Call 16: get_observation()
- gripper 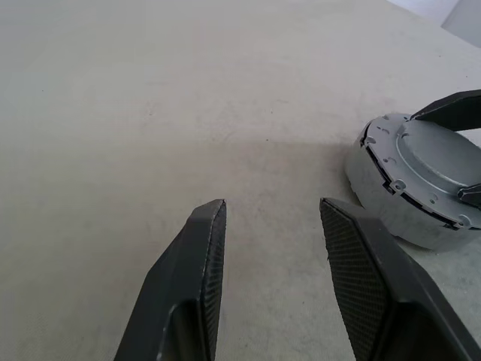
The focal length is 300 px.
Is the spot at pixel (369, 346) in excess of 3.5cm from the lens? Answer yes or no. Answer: Yes.
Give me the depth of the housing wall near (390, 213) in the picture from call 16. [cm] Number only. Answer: 16.2
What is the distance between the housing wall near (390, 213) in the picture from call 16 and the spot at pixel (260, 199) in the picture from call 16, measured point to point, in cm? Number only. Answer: 7.2
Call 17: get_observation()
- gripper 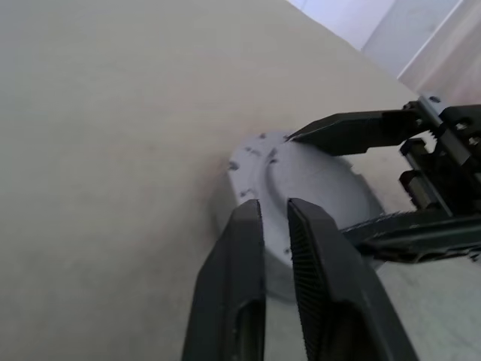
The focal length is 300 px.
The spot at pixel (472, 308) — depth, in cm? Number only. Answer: 19.6
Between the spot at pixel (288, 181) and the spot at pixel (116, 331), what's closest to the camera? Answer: spot at pixel (116, 331)
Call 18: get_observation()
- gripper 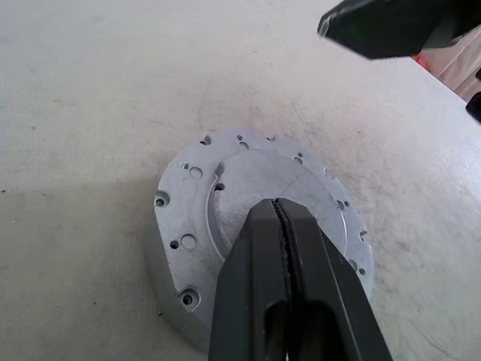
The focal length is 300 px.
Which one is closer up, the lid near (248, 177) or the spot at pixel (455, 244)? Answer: lid near (248, 177)
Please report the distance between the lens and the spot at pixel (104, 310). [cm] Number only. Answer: 10.0
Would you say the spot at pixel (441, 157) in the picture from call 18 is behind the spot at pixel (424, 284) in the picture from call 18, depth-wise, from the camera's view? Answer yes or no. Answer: Yes.
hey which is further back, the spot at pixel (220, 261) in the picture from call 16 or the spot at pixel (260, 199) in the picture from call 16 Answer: spot at pixel (260, 199) in the picture from call 16
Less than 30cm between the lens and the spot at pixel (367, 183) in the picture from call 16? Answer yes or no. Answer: Yes.
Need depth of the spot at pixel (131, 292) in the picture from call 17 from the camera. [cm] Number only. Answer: 11.7
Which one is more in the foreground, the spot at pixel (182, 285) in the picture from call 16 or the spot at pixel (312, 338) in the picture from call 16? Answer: spot at pixel (182, 285) in the picture from call 16
